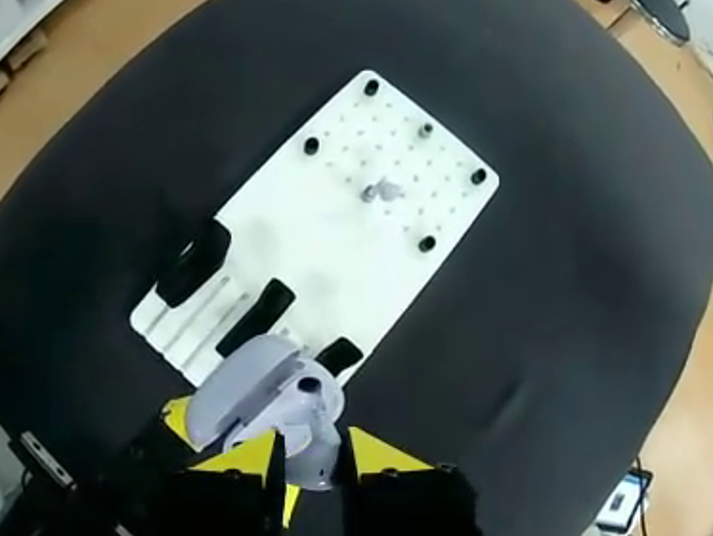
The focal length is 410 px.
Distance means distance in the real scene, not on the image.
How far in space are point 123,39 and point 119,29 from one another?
0.201ft

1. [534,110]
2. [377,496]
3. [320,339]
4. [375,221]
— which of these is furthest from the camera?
[534,110]

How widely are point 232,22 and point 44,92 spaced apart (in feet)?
4.071

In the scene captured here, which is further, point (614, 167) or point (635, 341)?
point (614, 167)

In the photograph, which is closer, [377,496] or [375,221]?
[377,496]

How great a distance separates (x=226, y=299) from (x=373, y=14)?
0.314m

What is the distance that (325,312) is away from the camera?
30.1 centimetres

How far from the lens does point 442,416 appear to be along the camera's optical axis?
12.25 inches

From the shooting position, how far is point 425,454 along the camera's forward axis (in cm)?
30.4

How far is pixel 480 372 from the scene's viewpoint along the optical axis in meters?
0.321

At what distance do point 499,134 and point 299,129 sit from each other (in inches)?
7.40

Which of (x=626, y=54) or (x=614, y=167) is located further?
(x=626, y=54)

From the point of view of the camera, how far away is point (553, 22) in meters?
0.403

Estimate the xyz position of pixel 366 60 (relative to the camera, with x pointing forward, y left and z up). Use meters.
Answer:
(0.346, -0.012, 0.196)

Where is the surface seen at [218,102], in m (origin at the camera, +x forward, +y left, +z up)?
(0.319, 0.118, 0.146)

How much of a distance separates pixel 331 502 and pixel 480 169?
302 mm

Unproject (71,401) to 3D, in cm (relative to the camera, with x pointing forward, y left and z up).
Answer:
(26.3, 23.6, -10.9)

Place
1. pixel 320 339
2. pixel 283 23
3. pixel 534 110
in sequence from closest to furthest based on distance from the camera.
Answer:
pixel 320 339 < pixel 283 23 < pixel 534 110

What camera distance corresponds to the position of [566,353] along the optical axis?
0.338 m

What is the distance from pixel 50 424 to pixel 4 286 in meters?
0.133

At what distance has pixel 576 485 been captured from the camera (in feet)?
1.063

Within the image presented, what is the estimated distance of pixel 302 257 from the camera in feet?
0.999

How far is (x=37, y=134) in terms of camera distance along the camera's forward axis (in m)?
0.992
